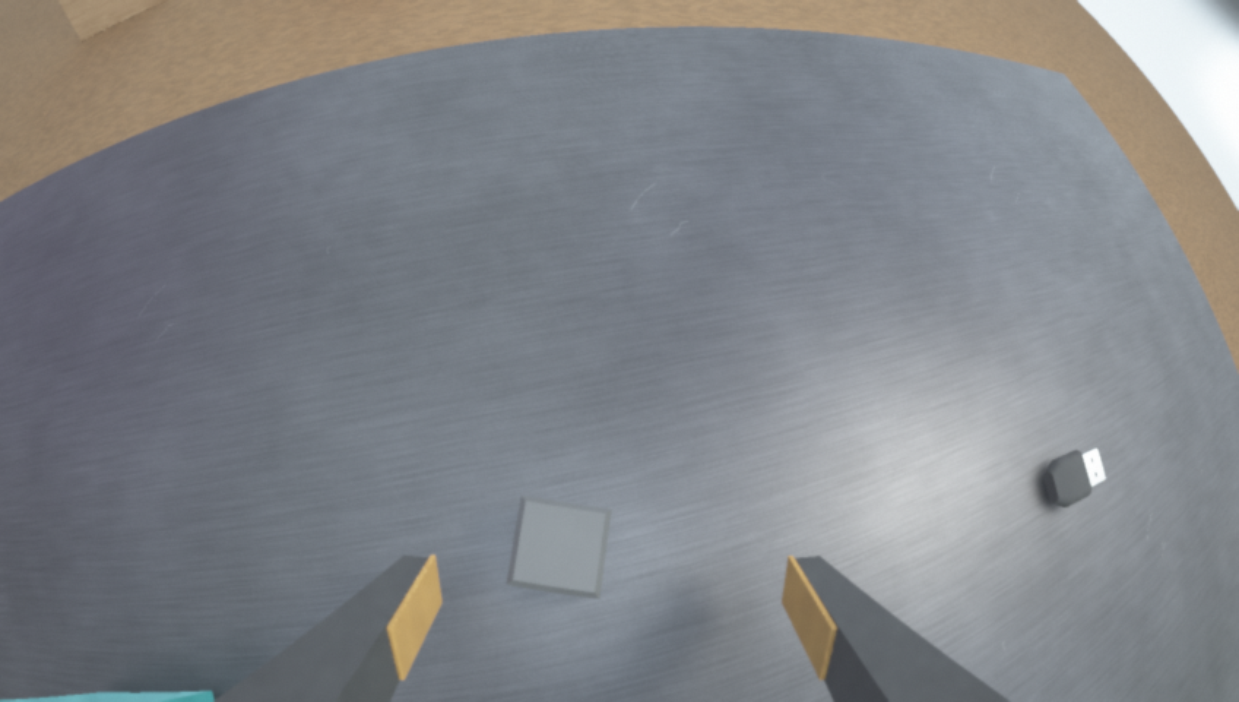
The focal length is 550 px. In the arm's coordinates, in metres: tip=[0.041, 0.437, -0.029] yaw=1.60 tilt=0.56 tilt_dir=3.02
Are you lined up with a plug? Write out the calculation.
Plug: pixel (1073, 477)
Spot straight below the gripper: (604, 586)
Error right in the picture ~ 0.155 m
Error up in the picture ~ 0.017 m
Picture right, in the arm's axes = (cos(yaw), sin(yaw)) = (cos(1.60), sin(1.60)) = (-0.029, 1.000)
Picture up, in the arm's axes = (-sin(yaw), cos(yaw)) = (-1.000, -0.029)
Move = error right * picture right + error up * picture up = 0.155 * (-0.029, 1.000) + 0.017 * (-1.000, -0.029) = (-0.021, 0.155) m
New position = tip + move = (0.041, 0.437) + (-0.021, 0.155) = (0.020, 0.592) m
Length of the move = sqrt((-0.021)**2 + 0.155**2) = 0.156 m
Lined up (within 0.02 m)? 0.156 >= 0.02, so no
